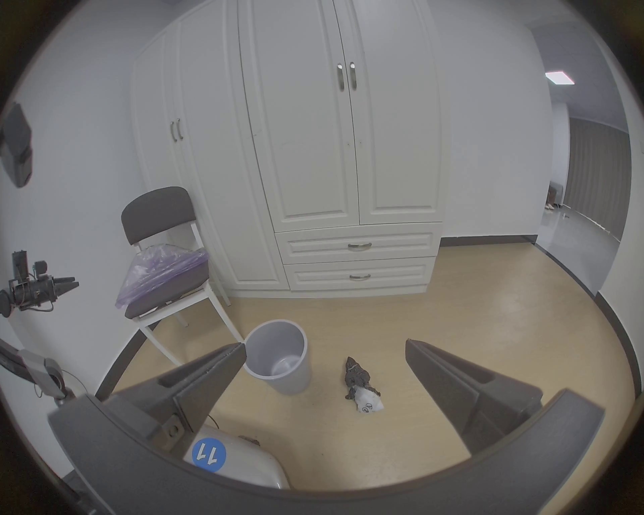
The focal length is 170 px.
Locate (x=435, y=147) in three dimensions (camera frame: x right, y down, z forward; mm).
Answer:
(446, -435, 539)

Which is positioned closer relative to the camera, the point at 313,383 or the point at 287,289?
the point at 313,383

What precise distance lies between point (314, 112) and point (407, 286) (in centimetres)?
93.8

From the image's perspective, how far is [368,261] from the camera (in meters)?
0.843

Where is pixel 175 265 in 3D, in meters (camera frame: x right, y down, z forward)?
(-0.584, 0.029, 0.565)

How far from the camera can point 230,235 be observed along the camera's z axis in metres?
0.843

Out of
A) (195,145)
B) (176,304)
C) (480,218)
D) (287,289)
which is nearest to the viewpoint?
(176,304)

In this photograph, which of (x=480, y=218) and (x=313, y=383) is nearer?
(x=313, y=383)

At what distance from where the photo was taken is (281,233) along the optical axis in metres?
0.812

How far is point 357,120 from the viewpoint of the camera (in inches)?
21.00

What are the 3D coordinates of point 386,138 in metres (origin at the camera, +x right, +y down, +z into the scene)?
(0.245, -0.451, 0.554)

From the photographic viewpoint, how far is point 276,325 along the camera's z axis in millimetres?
616

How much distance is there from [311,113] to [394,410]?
3.673 feet

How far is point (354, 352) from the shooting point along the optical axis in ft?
2.302

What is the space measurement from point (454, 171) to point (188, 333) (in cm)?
211.1

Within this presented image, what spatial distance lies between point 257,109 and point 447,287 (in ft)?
4.418

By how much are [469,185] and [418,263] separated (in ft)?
2.963

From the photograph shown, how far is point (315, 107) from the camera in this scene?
20.41 inches

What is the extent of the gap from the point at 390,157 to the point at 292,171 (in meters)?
0.394

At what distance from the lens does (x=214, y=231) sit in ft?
2.753

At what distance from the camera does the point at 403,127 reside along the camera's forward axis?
20.59 inches

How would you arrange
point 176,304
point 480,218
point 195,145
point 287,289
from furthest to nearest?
1. point 480,218
2. point 287,289
3. point 195,145
4. point 176,304

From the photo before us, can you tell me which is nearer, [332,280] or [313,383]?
[313,383]
